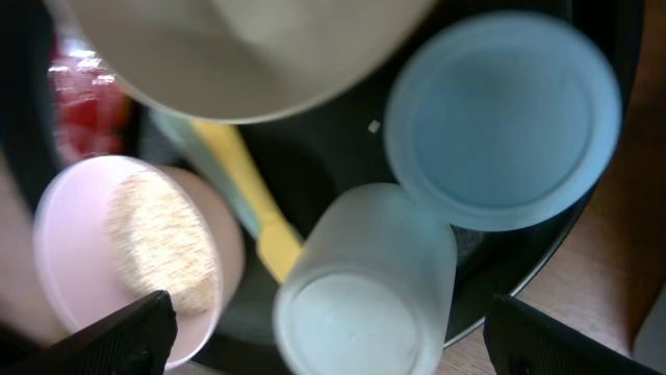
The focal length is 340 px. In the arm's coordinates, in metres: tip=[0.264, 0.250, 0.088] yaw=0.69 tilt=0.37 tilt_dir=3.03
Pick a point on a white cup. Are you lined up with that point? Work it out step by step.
White cup: at (363, 281)
Spot straight below the gripper: (339, 290)
Gap right in the picture ~ 0.007 m
Gap up in the picture ~ 0.004 m
Picture right, in the arm's axes = (cos(yaw), sin(yaw)) = (cos(0.69), sin(0.69)) = (0.771, 0.637)
Picture up, in the arm's axes = (-sin(yaw), cos(yaw)) = (-0.637, 0.771)
Move = gap right * picture right + gap up * picture up = 0.007 * (0.771, 0.637) + 0.004 * (-0.637, 0.771) = (0.003, 0.008) m
Target = tip + move = (0.264, 0.250) + (0.003, 0.008) = (0.267, 0.258) m
Distance to move = sqrt(0.003**2 + 0.008**2) = 0.009 m
Lined up (within 0.02 m)? 0.009 < 0.02, so yes
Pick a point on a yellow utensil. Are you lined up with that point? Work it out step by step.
Yellow utensil: at (250, 188)
Spot straight below the gripper: (339, 290)
Gap right in the picture ~ -0.073 m
Gap up in the picture ~ 0.017 m
Picture right, in the arm's axes = (cos(yaw), sin(yaw)) = (cos(0.69), sin(0.69)) = (0.771, 0.637)
Picture up, in the arm's axes = (-sin(yaw), cos(yaw)) = (-0.637, 0.771)
Move = gap right * picture right + gap up * picture up = -0.073 * (0.771, 0.637) + 0.017 * (-0.637, 0.771) = (-0.067, -0.033) m
Target = tip + move = (0.264, 0.250) + (-0.067, -0.033) = (0.197, 0.217) m
Distance to move = sqrt((-0.067)**2 + (-0.033)**2) = 0.075 m
Lined up (within 0.02 m)? 0.075 >= 0.02, so no
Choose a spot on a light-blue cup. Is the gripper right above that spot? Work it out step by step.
Light-blue cup: at (504, 119)
Spot straight below the gripper: (339, 290)
Gap right in the picture ~ 0.043 m
Gap up in the picture ~ 0.054 m
Picture right, in the arm's axes = (cos(yaw), sin(yaw)) = (cos(0.69), sin(0.69)) = (0.771, 0.637)
Picture up, in the arm's axes = (-sin(yaw), cos(yaw)) = (-0.637, 0.771)
Move = gap right * picture right + gap up * picture up = 0.043 * (0.771, 0.637) + 0.054 * (-0.637, 0.771) = (-0.001, 0.069) m
Target = tip + move = (0.264, 0.250) + (-0.001, 0.069) = (0.263, 0.319) m
Distance to move = sqrt((-0.001)**2 + 0.069**2) = 0.069 m
Lined up (within 0.02 m)? 0.069 >= 0.02, so no
